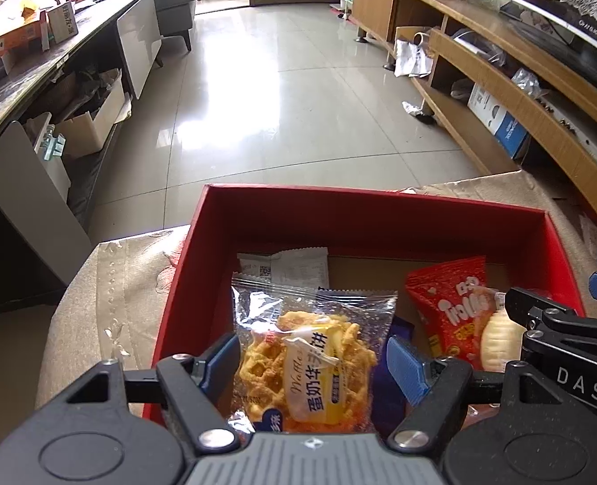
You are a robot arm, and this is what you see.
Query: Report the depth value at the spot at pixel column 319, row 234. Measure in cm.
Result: That's 25.5 centimeters.
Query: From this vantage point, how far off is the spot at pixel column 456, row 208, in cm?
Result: That's 22.7 centimeters.
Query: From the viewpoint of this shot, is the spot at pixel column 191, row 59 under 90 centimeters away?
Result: nope
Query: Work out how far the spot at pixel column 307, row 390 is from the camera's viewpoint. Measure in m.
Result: The spot at pixel column 307, row 390 sits about 0.160 meters away.
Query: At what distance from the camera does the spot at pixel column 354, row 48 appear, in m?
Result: It's about 1.298 meters away.
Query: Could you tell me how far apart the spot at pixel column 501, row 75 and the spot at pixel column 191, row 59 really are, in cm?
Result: Close to 123.3 centimeters.
